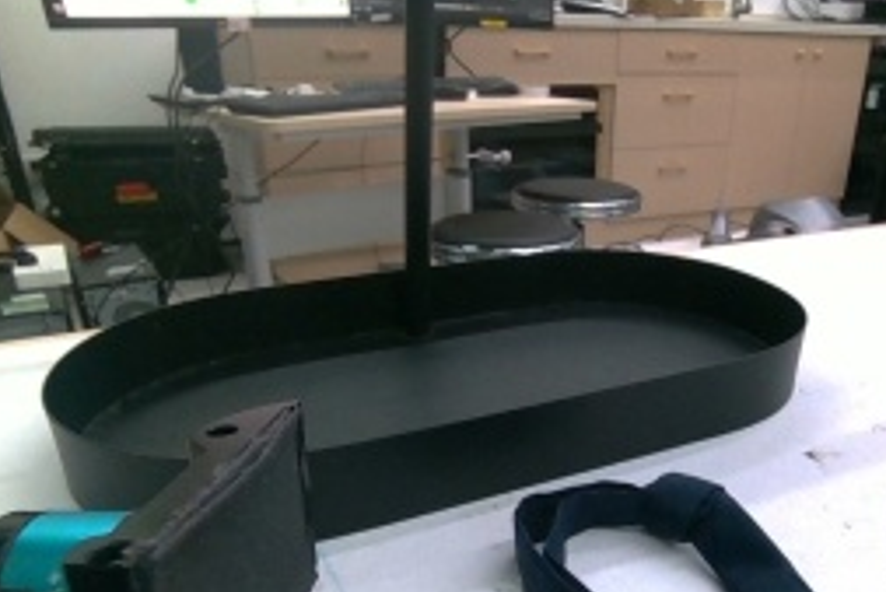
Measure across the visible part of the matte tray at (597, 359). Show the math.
Actual span: about 25.4 cm
Edge pixels: (56, 444), (799, 345)
Span in pixels = sqrt((799 - 56)^2 + (444 - 345)^2) = 750 px
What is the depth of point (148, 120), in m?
2.765
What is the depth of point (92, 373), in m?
0.278
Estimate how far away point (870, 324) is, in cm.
40.5
